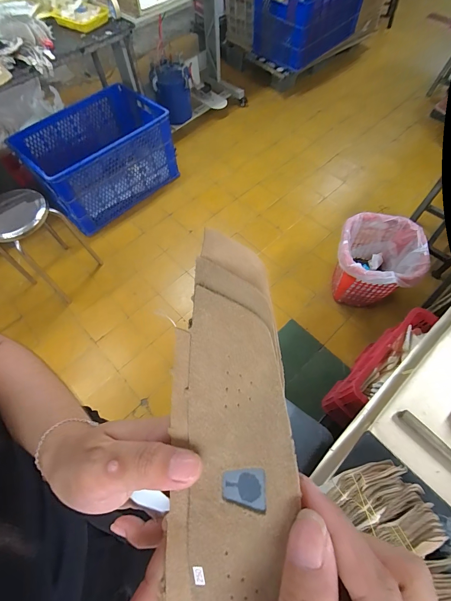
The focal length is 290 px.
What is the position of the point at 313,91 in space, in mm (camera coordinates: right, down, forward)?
(699, -1661, 2291)

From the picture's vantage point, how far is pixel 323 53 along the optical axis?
219.6 centimetres

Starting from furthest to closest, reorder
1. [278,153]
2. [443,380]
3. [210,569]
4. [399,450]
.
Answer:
1. [278,153]
2. [443,380]
3. [399,450]
4. [210,569]

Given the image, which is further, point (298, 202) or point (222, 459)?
point (298, 202)

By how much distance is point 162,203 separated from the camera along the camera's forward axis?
1842 mm

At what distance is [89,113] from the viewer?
1672 mm

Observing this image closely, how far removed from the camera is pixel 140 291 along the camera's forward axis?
60.81 inches

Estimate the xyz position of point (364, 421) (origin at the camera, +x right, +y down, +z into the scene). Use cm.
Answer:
(28.2, 24.6, 58.7)

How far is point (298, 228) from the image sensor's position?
1733mm

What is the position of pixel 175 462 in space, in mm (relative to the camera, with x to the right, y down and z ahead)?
(-24, 79, 139)

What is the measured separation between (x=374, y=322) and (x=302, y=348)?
1.258 ft

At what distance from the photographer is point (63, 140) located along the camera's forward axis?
169.4 centimetres

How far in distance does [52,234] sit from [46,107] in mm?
697

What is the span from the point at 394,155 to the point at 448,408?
190.0 centimetres

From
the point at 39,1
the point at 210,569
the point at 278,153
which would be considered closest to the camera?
the point at 210,569

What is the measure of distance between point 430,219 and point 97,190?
182.1 centimetres

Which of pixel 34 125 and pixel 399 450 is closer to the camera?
pixel 399 450

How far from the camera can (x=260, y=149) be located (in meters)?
1.953

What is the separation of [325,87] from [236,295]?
9.319 feet

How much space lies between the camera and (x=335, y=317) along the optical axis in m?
1.480

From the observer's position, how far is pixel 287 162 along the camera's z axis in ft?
6.295

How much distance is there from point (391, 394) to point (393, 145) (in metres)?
2.004
